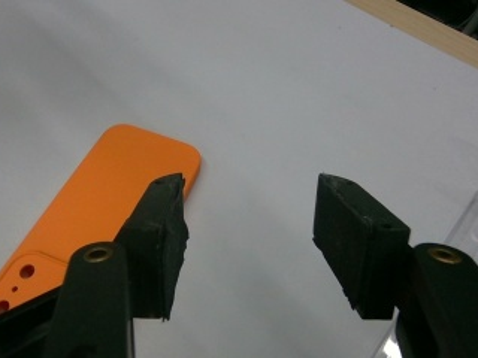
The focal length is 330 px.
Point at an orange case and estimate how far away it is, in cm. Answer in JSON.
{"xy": [135, 155], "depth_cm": 22.3}
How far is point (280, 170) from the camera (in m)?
0.24
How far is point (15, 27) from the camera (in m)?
0.31
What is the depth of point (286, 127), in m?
0.26
